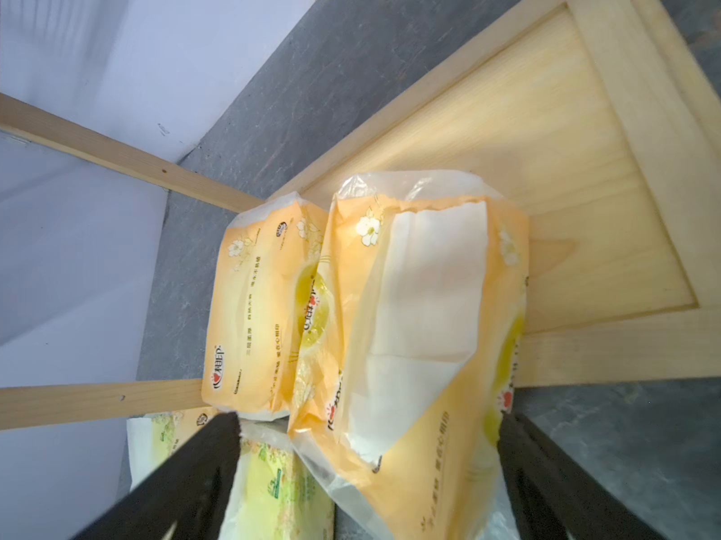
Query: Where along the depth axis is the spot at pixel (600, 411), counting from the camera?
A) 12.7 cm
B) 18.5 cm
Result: A
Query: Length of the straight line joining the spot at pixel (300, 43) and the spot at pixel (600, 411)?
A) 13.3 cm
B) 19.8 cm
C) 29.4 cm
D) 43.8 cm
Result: D
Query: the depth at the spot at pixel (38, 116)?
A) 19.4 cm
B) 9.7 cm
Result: A
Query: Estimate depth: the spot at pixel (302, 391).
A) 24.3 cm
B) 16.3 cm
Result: B
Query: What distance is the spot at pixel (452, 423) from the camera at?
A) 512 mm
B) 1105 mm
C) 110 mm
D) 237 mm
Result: C
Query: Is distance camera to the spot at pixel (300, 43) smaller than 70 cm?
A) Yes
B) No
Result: A
